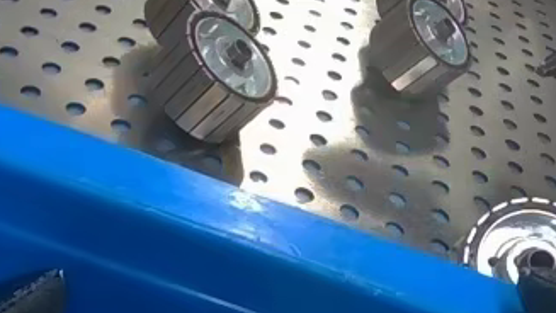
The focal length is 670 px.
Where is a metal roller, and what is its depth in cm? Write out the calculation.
Position in the image: (213, 77)
Edge pixels: (175, 41), (252, 118)
Span in pixels = sqrt((252 - 175)**2 + (118 - 41)**2) = 109 px
Real span ~ 3.4 cm
Distance from the camera = focal length * real span / span in pixels = 670 * 3.4 / 109 = 20.9 cm
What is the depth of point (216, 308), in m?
0.107
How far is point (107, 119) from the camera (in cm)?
21.4
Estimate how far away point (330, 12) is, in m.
0.323
